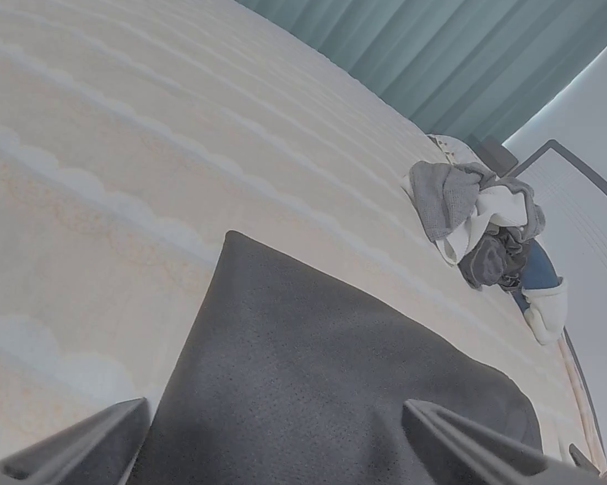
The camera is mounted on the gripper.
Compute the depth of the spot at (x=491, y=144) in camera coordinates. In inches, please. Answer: 56.9
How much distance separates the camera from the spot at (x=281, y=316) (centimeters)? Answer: 12.1
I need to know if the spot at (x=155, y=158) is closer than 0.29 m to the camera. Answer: yes
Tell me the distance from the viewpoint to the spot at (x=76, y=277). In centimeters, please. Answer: 8.9
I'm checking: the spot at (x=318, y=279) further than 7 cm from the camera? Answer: yes
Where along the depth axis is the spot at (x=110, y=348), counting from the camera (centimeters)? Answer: 8.3
